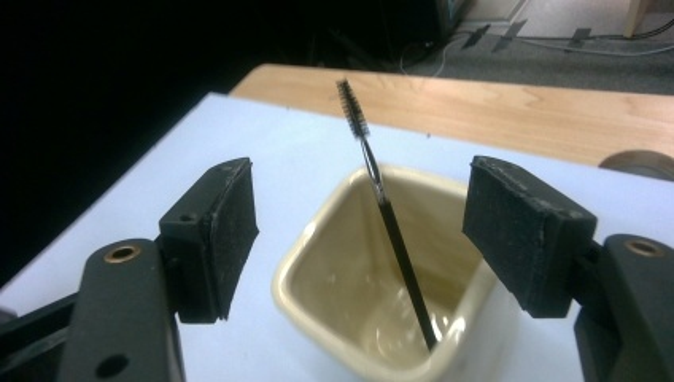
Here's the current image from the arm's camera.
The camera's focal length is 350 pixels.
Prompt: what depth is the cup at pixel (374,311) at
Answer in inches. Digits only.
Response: 8.6

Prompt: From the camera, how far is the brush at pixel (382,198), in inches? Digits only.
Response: 6.6

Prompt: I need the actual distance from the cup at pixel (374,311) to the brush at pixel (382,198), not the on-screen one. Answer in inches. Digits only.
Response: 3.5

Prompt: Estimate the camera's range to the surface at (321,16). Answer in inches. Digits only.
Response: 53.4

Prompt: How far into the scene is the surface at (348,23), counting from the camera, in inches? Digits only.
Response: 55.4

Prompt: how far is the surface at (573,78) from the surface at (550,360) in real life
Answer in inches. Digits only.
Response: 51.2

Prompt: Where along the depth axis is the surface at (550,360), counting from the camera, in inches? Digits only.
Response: 7.1

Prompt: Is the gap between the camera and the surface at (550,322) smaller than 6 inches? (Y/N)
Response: N.

